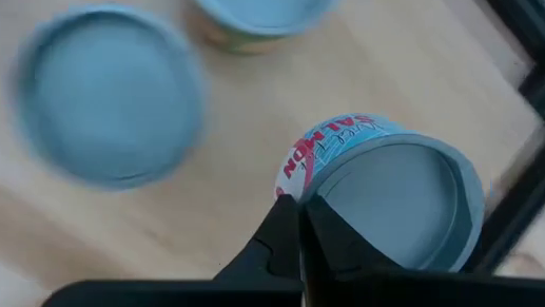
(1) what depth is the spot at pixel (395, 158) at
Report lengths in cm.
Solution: I'd say 11.4 centimetres.
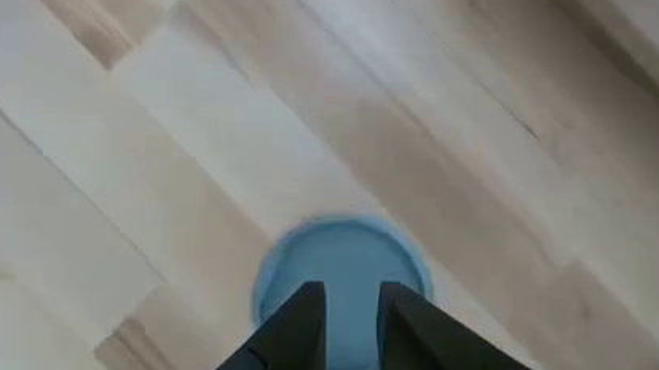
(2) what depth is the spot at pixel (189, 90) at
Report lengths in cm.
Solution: I'd say 21.7 centimetres.
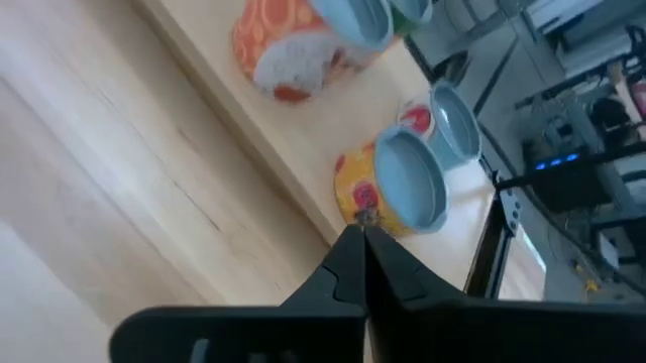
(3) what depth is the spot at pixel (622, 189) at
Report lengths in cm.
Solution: I'd say 295.9 centimetres.
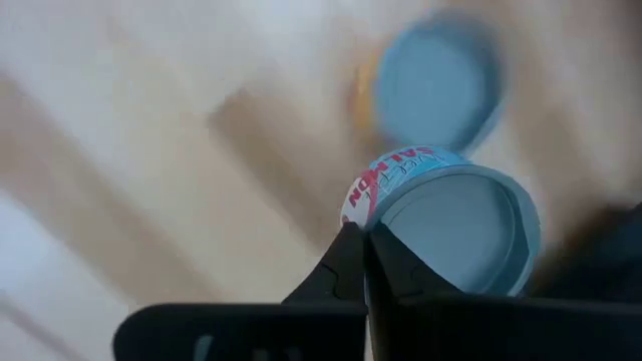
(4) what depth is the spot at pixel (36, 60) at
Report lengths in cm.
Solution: I'd say 13.5 centimetres.
